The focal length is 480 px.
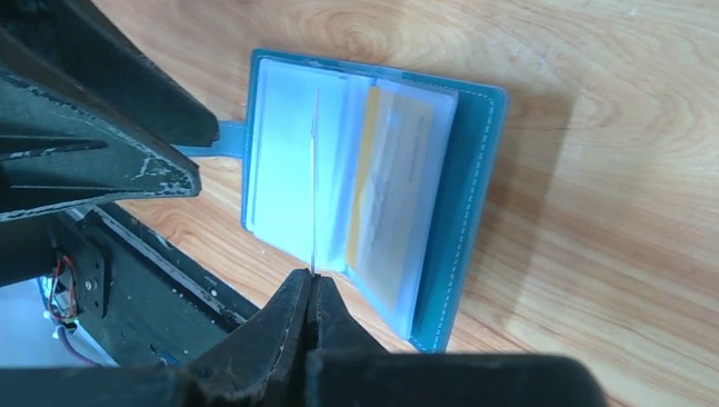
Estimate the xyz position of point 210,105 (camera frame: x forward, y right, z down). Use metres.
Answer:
(0.288, -0.091, -0.060)

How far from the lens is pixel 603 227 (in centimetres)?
17.7

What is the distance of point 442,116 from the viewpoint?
0.530 feet

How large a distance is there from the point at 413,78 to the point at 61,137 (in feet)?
0.43

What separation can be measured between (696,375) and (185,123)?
213mm

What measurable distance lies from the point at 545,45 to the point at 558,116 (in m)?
0.03

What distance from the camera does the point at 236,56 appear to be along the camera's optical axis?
26.9 cm

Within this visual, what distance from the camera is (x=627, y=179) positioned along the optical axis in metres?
0.17

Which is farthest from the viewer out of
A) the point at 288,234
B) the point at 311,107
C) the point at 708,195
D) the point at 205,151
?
the point at 205,151

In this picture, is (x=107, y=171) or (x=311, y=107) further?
(x=311, y=107)

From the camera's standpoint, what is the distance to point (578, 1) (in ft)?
0.56

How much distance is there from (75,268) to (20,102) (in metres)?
0.33

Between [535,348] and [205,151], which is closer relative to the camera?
[535,348]

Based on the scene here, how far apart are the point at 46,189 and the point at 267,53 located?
5.02 inches

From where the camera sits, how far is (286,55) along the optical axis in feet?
0.80

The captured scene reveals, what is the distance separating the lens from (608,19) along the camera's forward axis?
166 mm

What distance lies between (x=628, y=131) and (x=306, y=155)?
0.14 metres

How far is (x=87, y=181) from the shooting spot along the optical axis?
16.7 cm

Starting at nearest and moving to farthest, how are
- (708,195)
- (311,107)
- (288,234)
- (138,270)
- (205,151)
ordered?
(708,195) < (311,107) < (288,234) < (205,151) < (138,270)

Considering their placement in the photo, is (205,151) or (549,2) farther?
(205,151)

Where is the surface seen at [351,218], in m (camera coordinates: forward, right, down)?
(0.226, -0.004, 0.007)

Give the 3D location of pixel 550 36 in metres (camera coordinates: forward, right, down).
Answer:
(0.177, 0.068, -0.060)

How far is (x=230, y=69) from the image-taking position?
27.3cm
